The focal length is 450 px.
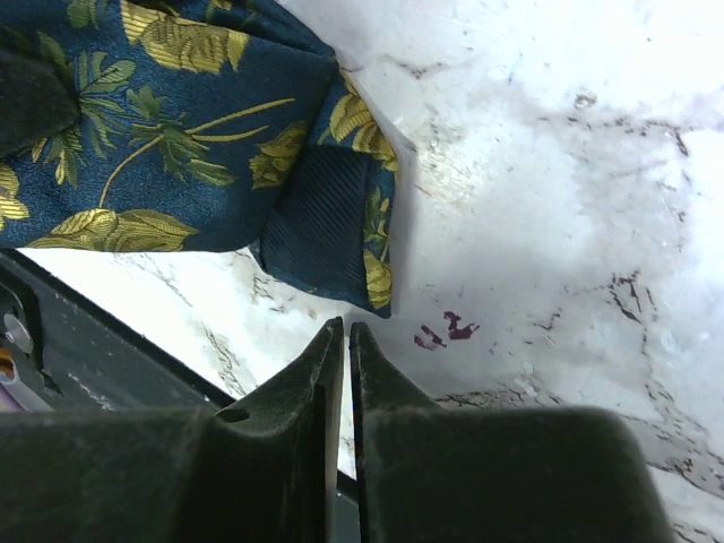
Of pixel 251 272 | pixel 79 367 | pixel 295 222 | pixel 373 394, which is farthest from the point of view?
pixel 79 367

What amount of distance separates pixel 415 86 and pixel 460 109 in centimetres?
1.3

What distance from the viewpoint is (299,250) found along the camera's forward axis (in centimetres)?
13.6

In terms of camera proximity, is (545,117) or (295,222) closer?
(545,117)

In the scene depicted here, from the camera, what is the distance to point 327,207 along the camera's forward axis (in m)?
0.126

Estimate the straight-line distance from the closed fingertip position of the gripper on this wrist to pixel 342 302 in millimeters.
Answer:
10

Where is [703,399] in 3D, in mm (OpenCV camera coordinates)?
(81, 30, 106)

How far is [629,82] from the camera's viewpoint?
8.9cm

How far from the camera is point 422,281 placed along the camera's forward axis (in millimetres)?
132

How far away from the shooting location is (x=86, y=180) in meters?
0.096

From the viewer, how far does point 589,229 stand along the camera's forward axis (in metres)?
0.104

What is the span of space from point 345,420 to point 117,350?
0.155 metres

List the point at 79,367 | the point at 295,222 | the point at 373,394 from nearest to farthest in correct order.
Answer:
the point at 373,394 < the point at 295,222 < the point at 79,367

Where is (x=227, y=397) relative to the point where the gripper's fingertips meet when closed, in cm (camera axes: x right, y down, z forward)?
(-6.1, 4.0, 6.4)

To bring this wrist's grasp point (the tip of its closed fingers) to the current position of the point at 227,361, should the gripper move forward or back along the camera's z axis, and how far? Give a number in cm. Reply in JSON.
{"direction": "forward", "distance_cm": 5.0}

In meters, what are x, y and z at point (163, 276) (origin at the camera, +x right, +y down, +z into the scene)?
(-0.091, 0.001, 0.199)

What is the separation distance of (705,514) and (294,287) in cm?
13.1

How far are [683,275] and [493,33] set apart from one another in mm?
69

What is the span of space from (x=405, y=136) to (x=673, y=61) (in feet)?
0.194

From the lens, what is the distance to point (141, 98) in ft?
0.299

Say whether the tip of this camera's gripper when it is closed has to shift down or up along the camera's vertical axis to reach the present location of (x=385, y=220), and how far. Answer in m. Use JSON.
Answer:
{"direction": "up", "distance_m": 0.034}

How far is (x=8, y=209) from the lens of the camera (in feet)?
0.302

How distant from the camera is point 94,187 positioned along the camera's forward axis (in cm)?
9.7

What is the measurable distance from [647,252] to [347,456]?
13.5 centimetres

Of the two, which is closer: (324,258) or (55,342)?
(324,258)

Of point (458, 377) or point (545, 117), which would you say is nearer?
point (545, 117)

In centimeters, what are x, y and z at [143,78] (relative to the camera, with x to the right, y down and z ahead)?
(-4.5, -4.0, 8.9)
